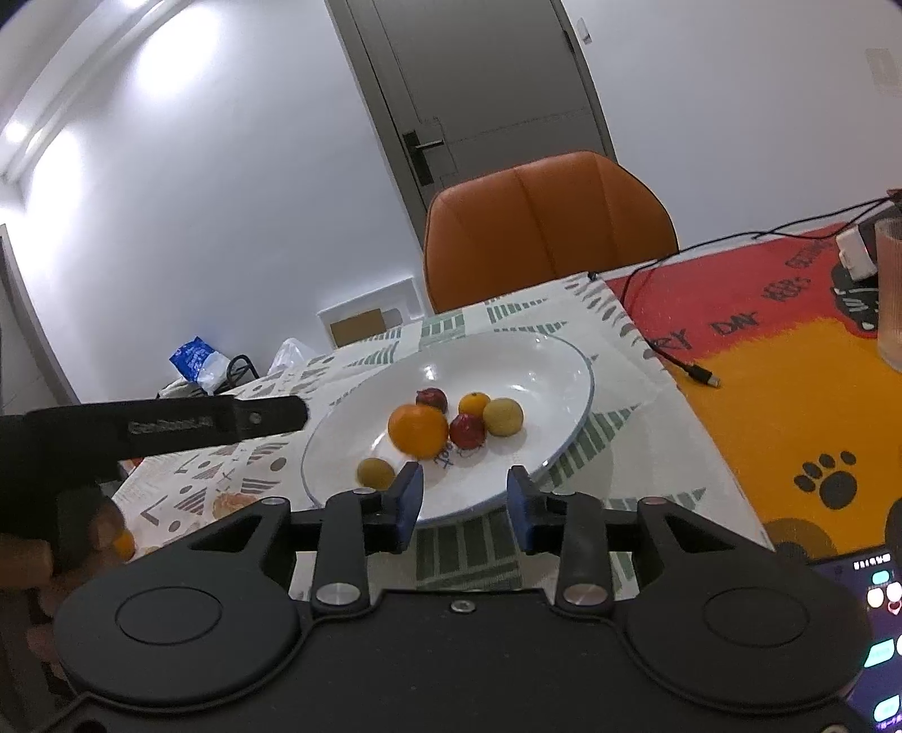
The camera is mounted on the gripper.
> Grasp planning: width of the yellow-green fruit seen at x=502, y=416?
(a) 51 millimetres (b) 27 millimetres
b
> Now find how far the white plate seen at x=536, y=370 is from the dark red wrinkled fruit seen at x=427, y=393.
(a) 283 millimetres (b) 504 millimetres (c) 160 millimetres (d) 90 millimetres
d
